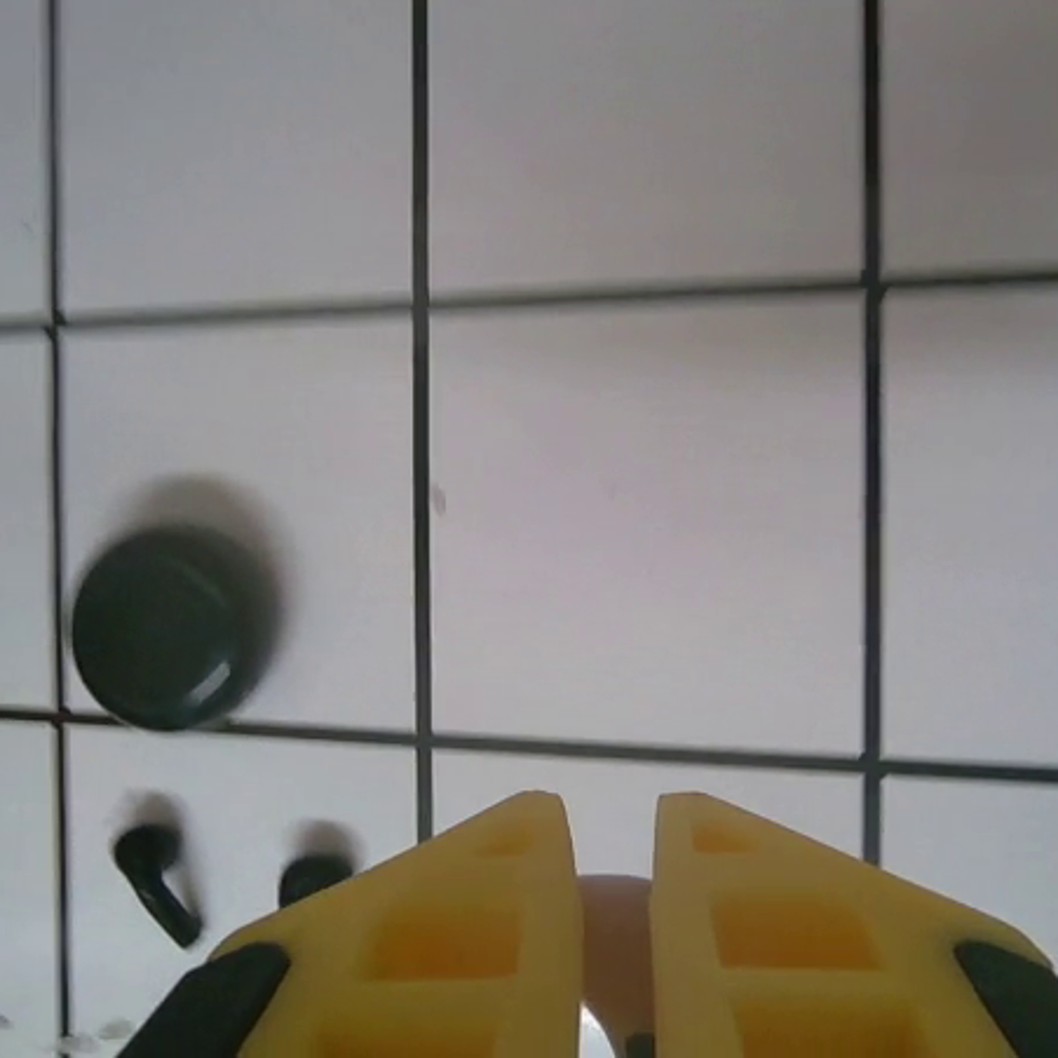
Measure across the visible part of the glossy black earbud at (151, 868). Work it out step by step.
Real size ≈ 2.7 cm
Endpoints: (141, 824), (167, 933)
Apparent size = √((167 − 141)² + (933 − 824)²) = 112 px
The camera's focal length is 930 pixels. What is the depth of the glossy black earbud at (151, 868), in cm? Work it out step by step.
Distance = focal length × real size / apparent size = 930 × 2.7 / 112 = 22.4 cm
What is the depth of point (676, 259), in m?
0.20
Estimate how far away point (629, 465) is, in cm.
20.3
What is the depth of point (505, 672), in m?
0.21
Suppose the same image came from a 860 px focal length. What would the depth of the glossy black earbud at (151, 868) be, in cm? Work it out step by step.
Distance = focal length × real size / apparent size = 860 × 2.7 / 112 = 20.7 cm
